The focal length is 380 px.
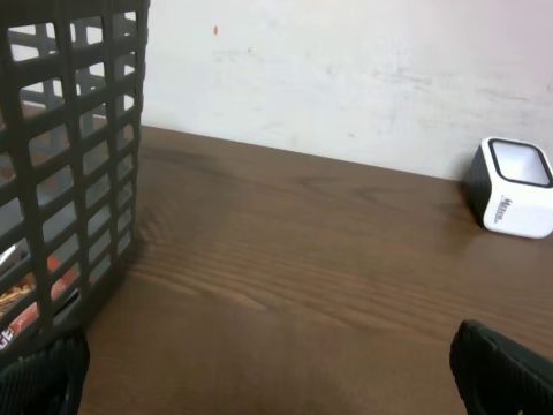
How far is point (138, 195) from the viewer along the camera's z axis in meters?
0.455

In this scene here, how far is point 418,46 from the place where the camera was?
0.523 meters

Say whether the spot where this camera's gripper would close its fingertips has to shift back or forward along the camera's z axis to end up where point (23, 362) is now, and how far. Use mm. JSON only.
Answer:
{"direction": "back", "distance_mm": 23}

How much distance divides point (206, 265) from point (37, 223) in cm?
19.5

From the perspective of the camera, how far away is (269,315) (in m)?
0.319

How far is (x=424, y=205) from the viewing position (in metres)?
0.520

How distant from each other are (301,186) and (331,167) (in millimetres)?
89

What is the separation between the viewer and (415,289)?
370 mm

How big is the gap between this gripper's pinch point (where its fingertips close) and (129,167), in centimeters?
20.9

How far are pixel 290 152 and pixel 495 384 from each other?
557 mm

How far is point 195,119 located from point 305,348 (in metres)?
0.454

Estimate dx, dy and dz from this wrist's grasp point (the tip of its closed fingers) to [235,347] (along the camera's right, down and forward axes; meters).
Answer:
(-0.029, 0.074, 0.192)

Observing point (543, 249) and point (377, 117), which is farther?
point (377, 117)

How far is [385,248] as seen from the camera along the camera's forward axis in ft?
1.387

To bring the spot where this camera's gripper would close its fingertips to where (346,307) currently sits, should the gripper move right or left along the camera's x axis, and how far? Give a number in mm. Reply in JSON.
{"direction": "right", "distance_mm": 65}

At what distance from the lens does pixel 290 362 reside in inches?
11.12

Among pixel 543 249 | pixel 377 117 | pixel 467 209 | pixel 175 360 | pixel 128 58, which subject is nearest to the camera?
pixel 128 58

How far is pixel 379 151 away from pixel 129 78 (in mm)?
455

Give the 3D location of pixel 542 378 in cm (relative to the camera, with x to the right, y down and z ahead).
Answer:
(4.8, 3.1, 6.8)

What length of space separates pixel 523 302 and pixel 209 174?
0.396 metres

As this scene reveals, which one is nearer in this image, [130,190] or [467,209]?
[130,190]

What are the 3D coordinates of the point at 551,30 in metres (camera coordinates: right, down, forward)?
(0.358, -0.230, 0.490)

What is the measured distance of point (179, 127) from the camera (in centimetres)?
64.2

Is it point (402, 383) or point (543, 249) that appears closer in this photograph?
point (402, 383)

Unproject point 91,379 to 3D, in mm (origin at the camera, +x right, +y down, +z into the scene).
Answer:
(-126, 117, 250)

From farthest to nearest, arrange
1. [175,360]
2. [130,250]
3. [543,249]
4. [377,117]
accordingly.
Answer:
[377,117]
[543,249]
[130,250]
[175,360]

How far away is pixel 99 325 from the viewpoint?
0.944 ft
